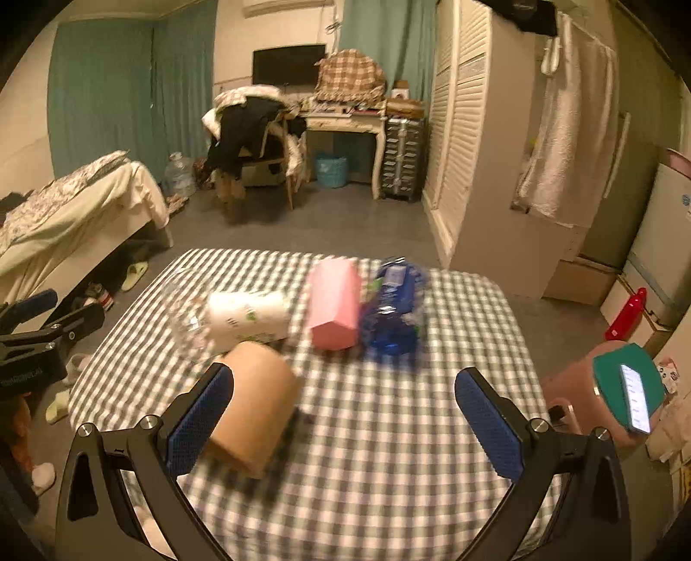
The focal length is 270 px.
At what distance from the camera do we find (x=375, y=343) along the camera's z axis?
0.913 feet

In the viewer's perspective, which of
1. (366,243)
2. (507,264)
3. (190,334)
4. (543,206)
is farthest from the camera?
(366,243)

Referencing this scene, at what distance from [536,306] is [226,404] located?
4.938 feet

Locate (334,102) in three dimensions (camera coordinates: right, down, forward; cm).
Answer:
(-10.0, -159.7, 186.9)

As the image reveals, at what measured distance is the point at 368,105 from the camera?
180.5 cm

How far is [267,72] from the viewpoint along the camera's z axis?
1847 mm

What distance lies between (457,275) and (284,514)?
0.403 meters

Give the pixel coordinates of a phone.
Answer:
[635, 398]

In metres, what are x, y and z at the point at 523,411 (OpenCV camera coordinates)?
(0.193, 0.131, 0.220)

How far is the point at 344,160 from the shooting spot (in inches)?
87.08

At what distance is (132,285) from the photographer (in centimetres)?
111.1

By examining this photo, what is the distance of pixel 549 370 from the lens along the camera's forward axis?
2.786ft

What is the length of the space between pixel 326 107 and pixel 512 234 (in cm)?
177.7

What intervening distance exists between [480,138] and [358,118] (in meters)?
1.293

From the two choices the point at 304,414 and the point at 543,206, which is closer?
the point at 304,414

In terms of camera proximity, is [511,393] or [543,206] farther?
[543,206]

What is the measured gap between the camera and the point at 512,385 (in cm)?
25.0

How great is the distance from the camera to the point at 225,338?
247mm
